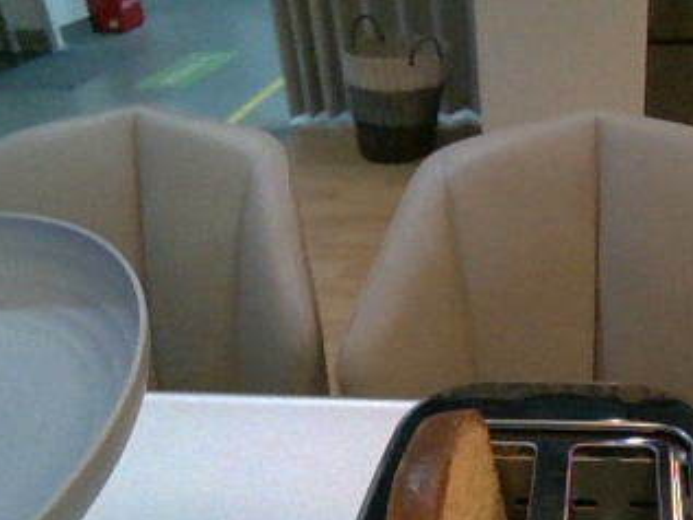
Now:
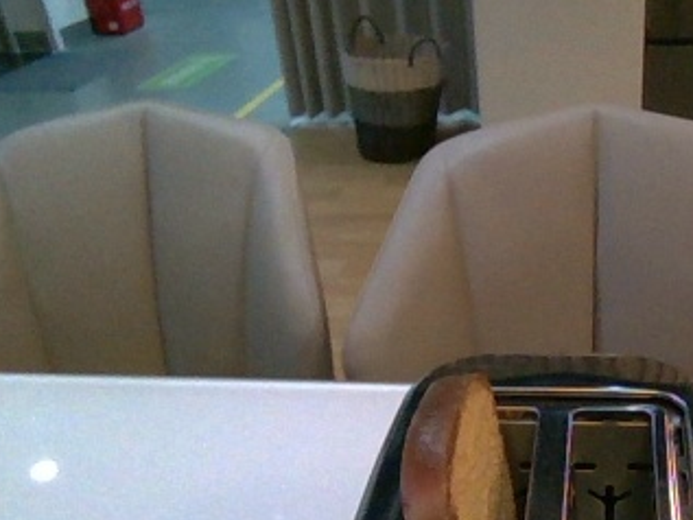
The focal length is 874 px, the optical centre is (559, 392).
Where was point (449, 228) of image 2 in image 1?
[446, 237]
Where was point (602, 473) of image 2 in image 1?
[603, 509]
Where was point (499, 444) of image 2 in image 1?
[494, 482]
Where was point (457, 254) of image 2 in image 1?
[455, 264]
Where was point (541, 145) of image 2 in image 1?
[541, 152]
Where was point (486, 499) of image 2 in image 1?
out of view
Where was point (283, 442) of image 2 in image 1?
[274, 460]
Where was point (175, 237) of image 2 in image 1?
[167, 244]
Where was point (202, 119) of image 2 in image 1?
[194, 124]
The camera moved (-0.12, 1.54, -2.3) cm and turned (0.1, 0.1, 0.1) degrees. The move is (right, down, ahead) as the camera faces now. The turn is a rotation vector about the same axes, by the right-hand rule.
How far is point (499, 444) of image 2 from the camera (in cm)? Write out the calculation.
In image 1: (494, 482)
Lens distortion: small
With the camera's turn undone = (494, 482) rotated by (-0.1, -0.1, -0.1) degrees = (493, 484)
Shift in y = 484 - 444 = 40 px
Pixels from centre = 484 - 392 = 92 px
Depth = (focal length · move down - pixels from centre · move ahead) / shift = (874 · 1.54 - 92 · (-2.3)) / 40 = (1345.96 - (-211.6)) / 40 = 1557.56 / 40 = 38.9 cm
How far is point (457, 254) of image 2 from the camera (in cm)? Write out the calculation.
In image 1: (455, 264)
Lens distortion: small
With the camera's turn undone = (455, 264) rotated by (-0.1, -0.1, -0.1) degrees = (453, 266)
Shift in y = 266 - 254 = 12 px
Pixels from centre = 266 - 392 = -126 px
Depth = (focal length · move down - pixels from centre · move ahead) / shift = (874 · 1.54 - (-126) · (-2.3)) / 12 = (1345.96 - 289.8) / 12 = 1056.16 / 12 = 88.0 cm
